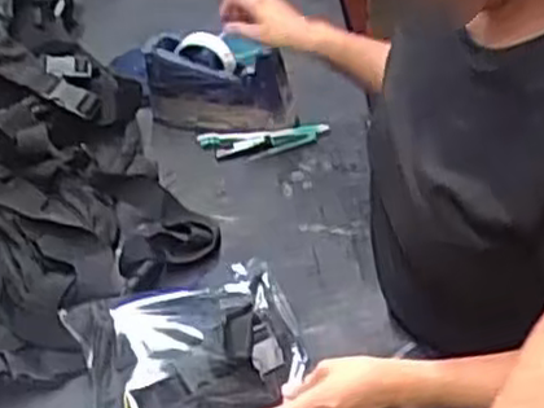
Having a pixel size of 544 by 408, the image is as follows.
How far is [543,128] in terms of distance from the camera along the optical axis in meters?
0.619

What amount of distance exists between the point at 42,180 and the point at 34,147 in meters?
0.042

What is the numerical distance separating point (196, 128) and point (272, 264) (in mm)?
315

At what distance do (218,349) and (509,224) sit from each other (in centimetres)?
31.4

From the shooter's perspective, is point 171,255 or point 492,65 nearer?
point 492,65

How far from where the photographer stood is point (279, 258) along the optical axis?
3.131 feet

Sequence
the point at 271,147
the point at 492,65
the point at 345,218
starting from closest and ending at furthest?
the point at 492,65 < the point at 345,218 < the point at 271,147

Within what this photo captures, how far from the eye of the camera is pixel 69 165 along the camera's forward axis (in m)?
1.032

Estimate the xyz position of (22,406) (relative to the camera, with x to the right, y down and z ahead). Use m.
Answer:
(-0.253, 0.205, 0.851)

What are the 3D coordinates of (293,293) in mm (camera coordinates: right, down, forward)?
(23, 98, 916)

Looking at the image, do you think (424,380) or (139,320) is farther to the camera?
(139,320)

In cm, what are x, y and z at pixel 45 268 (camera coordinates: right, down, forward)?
(-25.1, 7.2, 94.2)

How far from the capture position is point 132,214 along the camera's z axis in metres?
1.047

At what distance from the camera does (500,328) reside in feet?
2.773

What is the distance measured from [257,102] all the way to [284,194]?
0.484 ft

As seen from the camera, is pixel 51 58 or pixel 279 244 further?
pixel 51 58

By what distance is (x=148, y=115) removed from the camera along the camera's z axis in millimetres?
1217

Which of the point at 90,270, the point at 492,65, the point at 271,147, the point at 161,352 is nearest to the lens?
the point at 492,65

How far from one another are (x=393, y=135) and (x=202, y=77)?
46.4cm

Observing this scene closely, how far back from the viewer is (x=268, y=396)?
2.672 ft

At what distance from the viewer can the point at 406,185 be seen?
744mm

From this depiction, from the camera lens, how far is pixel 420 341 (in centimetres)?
86.5

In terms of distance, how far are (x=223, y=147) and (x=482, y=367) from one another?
20.81 inches
